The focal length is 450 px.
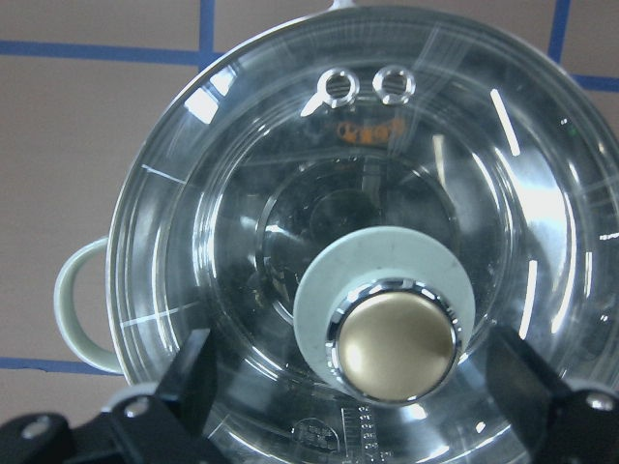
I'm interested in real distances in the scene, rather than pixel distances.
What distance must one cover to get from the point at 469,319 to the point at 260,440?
0.129m

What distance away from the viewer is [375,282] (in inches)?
5.64

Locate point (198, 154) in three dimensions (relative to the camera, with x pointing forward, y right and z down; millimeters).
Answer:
(212, -55, -36)

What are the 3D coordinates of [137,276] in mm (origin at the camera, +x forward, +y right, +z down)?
(207, -82, 21)

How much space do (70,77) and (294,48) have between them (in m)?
0.206

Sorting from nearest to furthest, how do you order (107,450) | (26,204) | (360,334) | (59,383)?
(107,450)
(360,334)
(26,204)
(59,383)

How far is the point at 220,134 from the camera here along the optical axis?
8.37 inches

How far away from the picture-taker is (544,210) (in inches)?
8.28

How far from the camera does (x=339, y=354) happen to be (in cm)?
14.3

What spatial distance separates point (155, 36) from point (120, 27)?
0.081 feet

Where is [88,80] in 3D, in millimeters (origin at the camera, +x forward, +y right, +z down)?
(318, -161, -106)

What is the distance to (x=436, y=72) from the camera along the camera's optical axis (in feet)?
0.660

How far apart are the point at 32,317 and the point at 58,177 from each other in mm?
112

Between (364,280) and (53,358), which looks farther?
(53,358)

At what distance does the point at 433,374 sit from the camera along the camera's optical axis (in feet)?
0.466

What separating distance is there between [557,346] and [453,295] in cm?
9.7

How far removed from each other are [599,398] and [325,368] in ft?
0.285

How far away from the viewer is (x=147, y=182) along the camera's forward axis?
0.201 meters

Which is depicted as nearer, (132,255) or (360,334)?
(360,334)

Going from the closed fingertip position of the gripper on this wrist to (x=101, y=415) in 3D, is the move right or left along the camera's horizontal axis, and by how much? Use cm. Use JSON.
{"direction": "left", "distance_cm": 5.8}

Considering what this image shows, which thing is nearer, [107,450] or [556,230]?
[107,450]

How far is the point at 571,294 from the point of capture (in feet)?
0.686

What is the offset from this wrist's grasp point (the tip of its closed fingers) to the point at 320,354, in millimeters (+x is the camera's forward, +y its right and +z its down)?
(2, -10, 5)

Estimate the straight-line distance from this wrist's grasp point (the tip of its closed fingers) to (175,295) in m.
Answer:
0.105

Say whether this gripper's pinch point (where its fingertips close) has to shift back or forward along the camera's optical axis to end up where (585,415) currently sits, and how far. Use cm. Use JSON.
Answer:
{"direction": "back", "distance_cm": 6.5}

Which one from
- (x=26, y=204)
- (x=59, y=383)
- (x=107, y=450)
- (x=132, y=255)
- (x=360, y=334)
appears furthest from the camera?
(x=59, y=383)

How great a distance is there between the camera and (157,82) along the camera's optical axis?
1.043 ft
